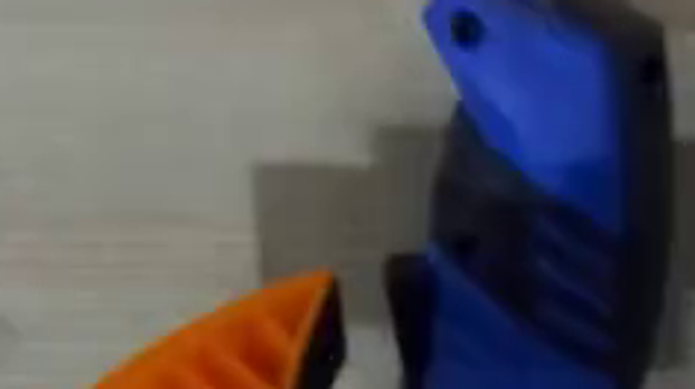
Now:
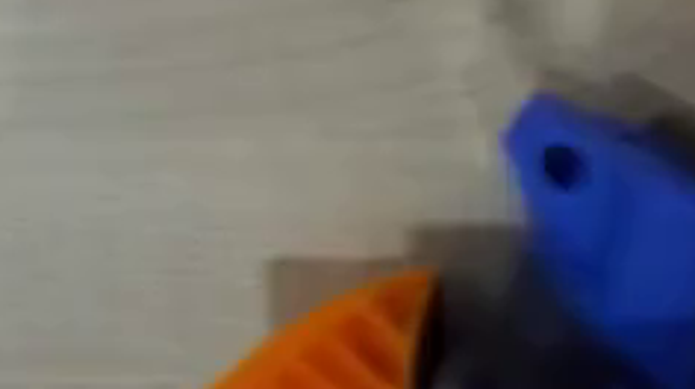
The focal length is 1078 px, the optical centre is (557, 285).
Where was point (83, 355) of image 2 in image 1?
[156, 217]
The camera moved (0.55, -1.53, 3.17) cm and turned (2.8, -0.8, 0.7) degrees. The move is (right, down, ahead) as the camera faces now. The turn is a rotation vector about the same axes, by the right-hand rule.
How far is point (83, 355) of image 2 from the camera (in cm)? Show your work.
In image 1: (156, 217)
Lens distortion: small
Corrected for the turn = (156, 217) rotated by (-2.8, 0.8, -0.7) degrees = (173, 275)
Shift in x = 173 - 83 = 90 px
Pixels from centre = 173 - 557 = -384 px
Depth = (focal length * move right - pixels from centre * move ahead) / shift = (1078 * 0.55 - (-384) * 3.17) / 90 = (592.9 - (-1217.28)) / 90 = 1810.18 / 90 = 20.1 cm
